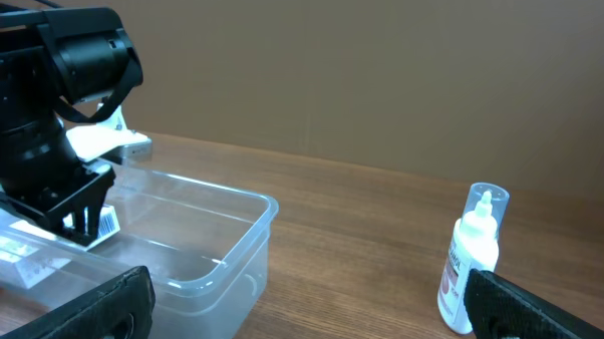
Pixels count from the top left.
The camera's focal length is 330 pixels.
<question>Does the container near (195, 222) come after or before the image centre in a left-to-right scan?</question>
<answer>Before</answer>
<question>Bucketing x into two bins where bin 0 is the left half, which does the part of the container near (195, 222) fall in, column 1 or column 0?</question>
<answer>Column 0</answer>
